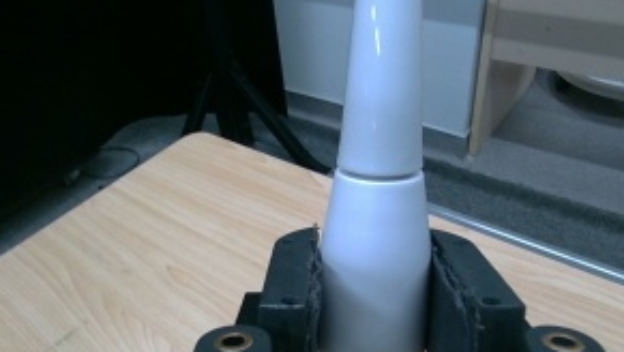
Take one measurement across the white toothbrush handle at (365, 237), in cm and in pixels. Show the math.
Actual size ≈ 2.1 cm
Edge pixels: (320, 236), (429, 240)
Size in the image = √((429 − 320)² + (240 − 236)²) = 109 px
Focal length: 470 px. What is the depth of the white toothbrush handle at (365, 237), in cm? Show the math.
Distance from the camera = focal length × actual size / size in the image = 470 × 2.1 / 109 = 9.1 cm
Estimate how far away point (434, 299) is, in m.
0.092
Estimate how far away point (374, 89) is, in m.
0.081
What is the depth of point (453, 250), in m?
0.093
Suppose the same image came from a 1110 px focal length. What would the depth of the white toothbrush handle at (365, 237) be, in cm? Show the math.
Distance from the camera = focal length × actual size / size in the image = 1110 × 2.1 / 109 = 21.4 cm
